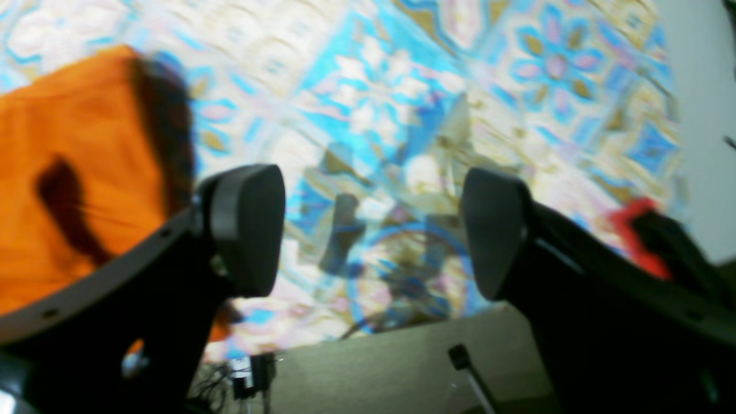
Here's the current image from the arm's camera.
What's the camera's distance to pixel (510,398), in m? 1.141 m
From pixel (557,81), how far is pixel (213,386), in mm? 1200 mm
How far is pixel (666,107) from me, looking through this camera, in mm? 217 mm
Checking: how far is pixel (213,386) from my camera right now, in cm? 100.2 cm
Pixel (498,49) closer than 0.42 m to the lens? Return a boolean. true
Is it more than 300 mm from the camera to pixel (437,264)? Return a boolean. false
